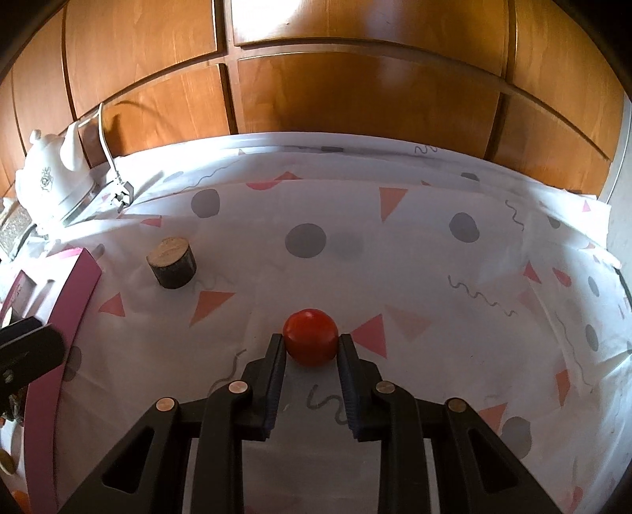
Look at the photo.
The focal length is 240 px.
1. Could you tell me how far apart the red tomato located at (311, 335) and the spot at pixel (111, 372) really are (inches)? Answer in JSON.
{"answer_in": 5.2}
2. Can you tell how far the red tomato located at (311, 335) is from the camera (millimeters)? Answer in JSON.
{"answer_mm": 109}
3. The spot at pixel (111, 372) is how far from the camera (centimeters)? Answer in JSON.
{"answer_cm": 10.8}
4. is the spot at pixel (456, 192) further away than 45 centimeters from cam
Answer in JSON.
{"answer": false}
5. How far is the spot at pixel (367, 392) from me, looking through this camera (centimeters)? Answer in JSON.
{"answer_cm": 7.6}
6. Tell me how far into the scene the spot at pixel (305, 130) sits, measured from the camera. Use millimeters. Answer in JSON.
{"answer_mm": 293}
